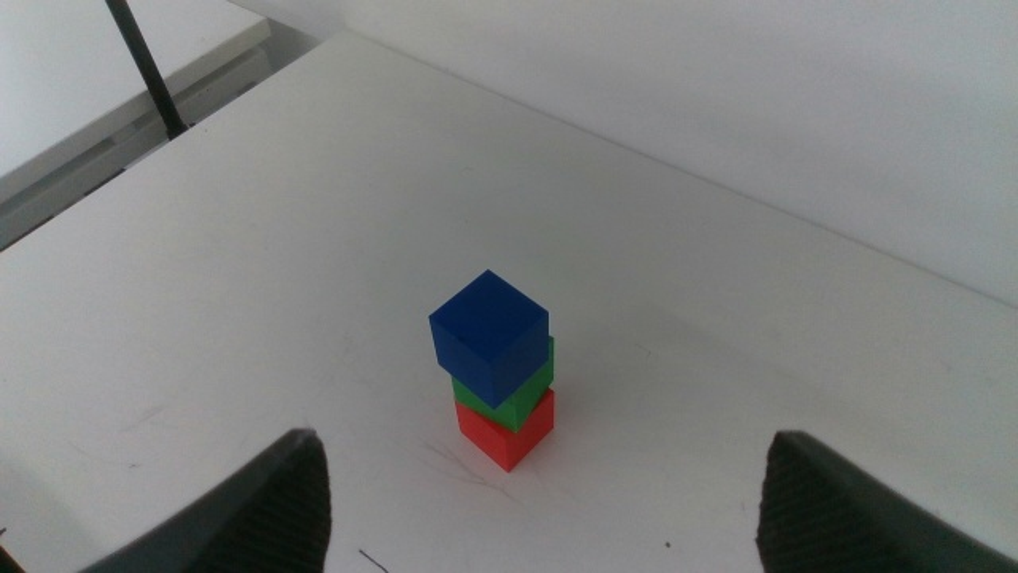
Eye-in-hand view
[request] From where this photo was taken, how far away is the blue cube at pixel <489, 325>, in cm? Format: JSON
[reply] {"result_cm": 42}
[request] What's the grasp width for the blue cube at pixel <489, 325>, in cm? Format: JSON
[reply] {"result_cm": 7}
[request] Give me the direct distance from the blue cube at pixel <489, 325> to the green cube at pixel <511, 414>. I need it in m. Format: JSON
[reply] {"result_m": 0.08}
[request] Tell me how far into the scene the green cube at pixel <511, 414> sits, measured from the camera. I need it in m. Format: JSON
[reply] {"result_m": 0.47}
